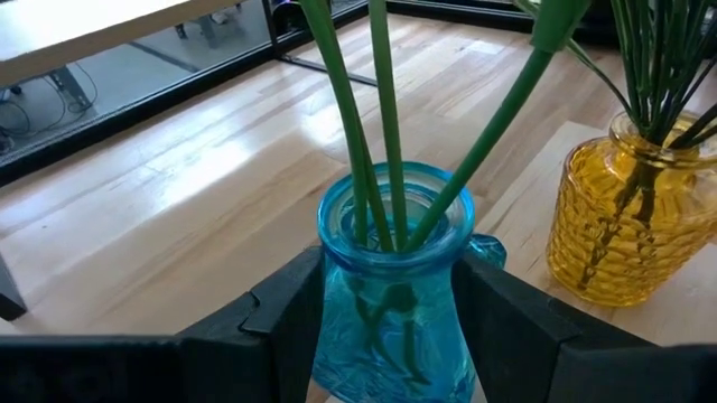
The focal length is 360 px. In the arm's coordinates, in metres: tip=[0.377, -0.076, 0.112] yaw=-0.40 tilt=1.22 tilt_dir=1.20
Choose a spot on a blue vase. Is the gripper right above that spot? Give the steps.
Blue vase: at (392, 358)
Spot straight below the gripper: (394, 267)
Offset right in the picture: about -0.002 m
Offset up in the picture: about -0.017 m
Picture right, in the arm's axes = (cos(yaw), sin(yaw)) = (cos(-0.40), sin(-0.40)) = (0.921, -0.389)
Picture up, in the arm's axes = (-sin(yaw), cos(yaw)) = (0.389, 0.921)
Move = offset right * picture right + offset up * picture up = -0.002 * (0.921, -0.389) + (-0.017) * (0.389, 0.921) = (-0.008, -0.015) m
New position = tip + move = (0.377, -0.076) + (-0.008, -0.015) = (0.369, -0.091) m
Distance to move = sqrt((-0.008)^2 + (-0.015)^2) = 0.017 m
Lined up (within 0.02 m)? 0.017 < 0.02, so yes
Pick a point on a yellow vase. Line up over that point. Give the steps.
Yellow vase: at (635, 208)
Spot straight below the gripper: (394, 267)
Offset right in the picture: about 0.117 m
Offset up in the picture: about 0.056 m
Picture right, in the arm's axes = (cos(yaw), sin(yaw)) = (cos(-0.40), sin(-0.40)) = (0.921, -0.389)
Picture up, in the arm's axes = (-sin(yaw), cos(yaw)) = (0.389, 0.921)
Move = offset right * picture right + offset up * picture up = 0.117 * (0.921, -0.389) + 0.056 * (0.389, 0.921) = (0.130, 0.006) m
New position = tip + move = (0.377, -0.076) + (0.130, 0.006) = (0.507, -0.070) m
Distance to move = sqrt(0.130^2 + 0.006^2) = 0.130 m
Already lined up (within 0.02 m)? 0.130 >= 0.02, so no
